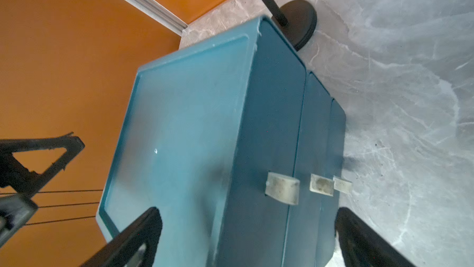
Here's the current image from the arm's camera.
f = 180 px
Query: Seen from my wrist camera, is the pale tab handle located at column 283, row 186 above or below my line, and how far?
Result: up 0.8 cm
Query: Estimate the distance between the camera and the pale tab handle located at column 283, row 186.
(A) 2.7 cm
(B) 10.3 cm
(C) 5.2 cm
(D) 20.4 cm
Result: B
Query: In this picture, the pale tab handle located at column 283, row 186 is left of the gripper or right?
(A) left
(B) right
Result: B
